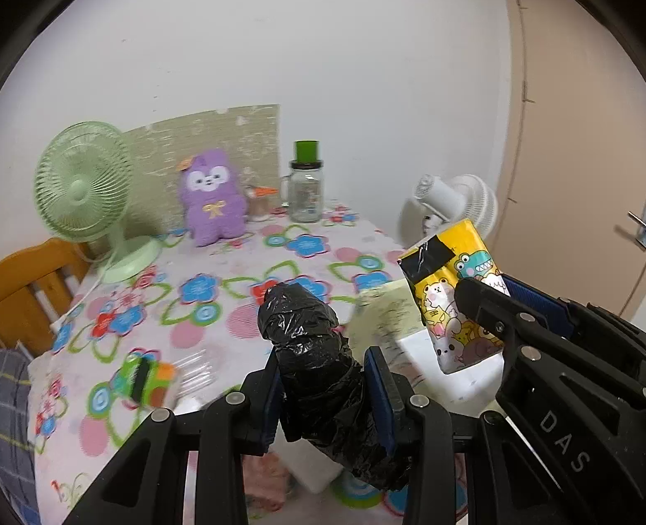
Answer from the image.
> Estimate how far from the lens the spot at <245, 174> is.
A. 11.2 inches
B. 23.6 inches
B
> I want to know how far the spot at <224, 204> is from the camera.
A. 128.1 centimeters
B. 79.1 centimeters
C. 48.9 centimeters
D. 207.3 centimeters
C
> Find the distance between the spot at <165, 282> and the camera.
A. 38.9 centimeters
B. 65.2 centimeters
A
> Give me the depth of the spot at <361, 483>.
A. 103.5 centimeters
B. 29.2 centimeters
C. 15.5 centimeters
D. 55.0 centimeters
C
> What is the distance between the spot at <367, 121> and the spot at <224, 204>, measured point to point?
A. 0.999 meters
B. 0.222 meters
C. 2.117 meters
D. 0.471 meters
D
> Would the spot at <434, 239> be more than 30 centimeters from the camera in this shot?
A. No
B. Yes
A
